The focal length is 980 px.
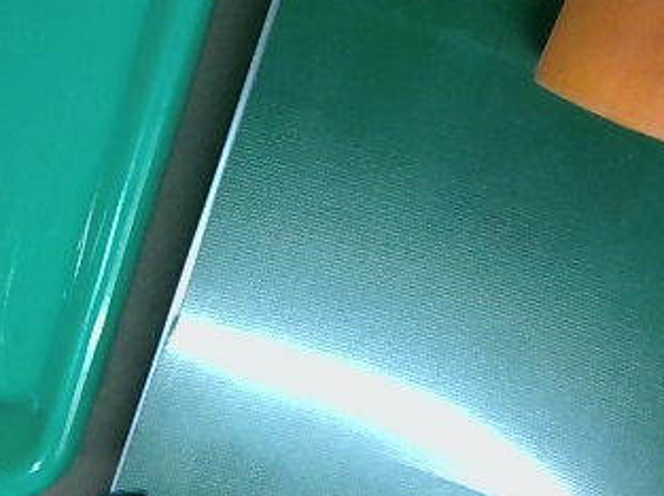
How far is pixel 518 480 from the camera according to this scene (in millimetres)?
258

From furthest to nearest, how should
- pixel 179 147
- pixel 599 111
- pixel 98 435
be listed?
pixel 98 435 > pixel 179 147 > pixel 599 111

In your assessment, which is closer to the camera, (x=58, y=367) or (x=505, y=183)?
(x=505, y=183)

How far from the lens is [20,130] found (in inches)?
11.98

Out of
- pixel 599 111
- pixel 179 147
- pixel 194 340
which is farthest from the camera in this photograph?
pixel 179 147

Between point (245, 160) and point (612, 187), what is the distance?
89 mm

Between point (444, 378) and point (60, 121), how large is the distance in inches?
5.62

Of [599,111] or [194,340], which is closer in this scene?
[599,111]

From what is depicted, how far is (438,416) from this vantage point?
254 millimetres

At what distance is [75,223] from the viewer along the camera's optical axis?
12.30 inches

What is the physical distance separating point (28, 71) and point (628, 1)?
18.5 centimetres

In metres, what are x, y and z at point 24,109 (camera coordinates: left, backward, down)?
(0.094, -0.302, -0.043)

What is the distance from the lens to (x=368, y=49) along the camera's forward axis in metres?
0.228

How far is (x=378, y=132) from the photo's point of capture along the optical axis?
0.766ft

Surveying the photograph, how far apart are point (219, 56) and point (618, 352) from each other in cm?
14.4

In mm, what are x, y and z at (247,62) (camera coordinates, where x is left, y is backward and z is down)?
(26, -297, -57)

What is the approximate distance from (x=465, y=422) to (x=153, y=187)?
0.111m

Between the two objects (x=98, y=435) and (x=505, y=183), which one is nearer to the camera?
(x=505, y=183)

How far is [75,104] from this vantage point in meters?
0.301

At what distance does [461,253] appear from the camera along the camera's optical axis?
241 millimetres

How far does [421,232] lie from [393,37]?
0.048 meters

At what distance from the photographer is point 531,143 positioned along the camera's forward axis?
23.2 cm

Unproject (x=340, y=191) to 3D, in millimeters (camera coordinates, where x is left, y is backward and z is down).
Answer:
(-2, -238, -14)
